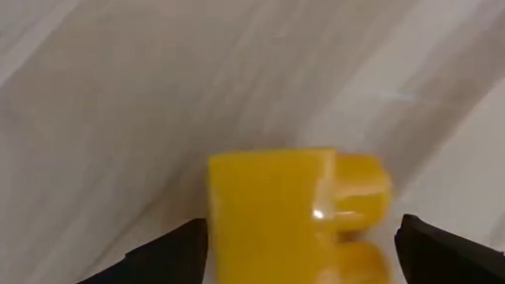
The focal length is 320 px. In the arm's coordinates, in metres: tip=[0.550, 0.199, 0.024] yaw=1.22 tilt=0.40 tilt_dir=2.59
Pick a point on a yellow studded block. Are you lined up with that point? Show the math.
Yellow studded block: at (290, 248)
Going straight down, the gripper lands at: (301, 230)
Gap right in the picture ≈ -0.006 m
Gap up in the picture ≈ -0.003 m
Picture right, in the arm's axes = (cos(yaw), sin(yaw)) = (cos(1.22), sin(1.22)) = (0.344, 0.939)
Picture up, in the arm's axes = (-sin(yaw), cos(yaw)) = (-0.939, 0.344)
Move = gap right × picture right + gap up × picture up = -0.006 × (0.344, 0.939) + (-0.003) × (-0.939, 0.344) = (0.001, -0.007) m
Target = tip + move = (0.550, 0.199) + (0.001, -0.007) = (0.551, 0.192) m
Distance to move = √(0.001² + (-0.007)²) = 0.007 m
Lined up (within 0.02 m)? 0.007 < 0.02, so yes
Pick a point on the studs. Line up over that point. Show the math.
Studs: at (363, 199)
Going straight down, the gripper lands at: (301, 230)
Gap right in the picture ≈ 0.018 m
Gap up in the picture ≈ 0.011 m
Picture right, in the arm's axes = (cos(yaw), sin(yaw)) = (cos(1.22), sin(1.22)) = (0.344, 0.939)
Picture up, in the arm's axes = (-sin(yaw), cos(yaw)) = (-0.939, 0.344)
Move = gap right × picture right + gap up × picture up = 0.018 × (0.344, 0.939) + 0.011 × (-0.939, 0.344) = (-0.004, 0.021) m
Target = tip + move = (0.550, 0.199) + (-0.004, 0.021) = (0.546, 0.220) m
Distance to move = √((-0.004)² + 0.021²) = 0.021 m
Lined up to begin with (within 0.02 m)? 0.021 ≥ 0.02, so no
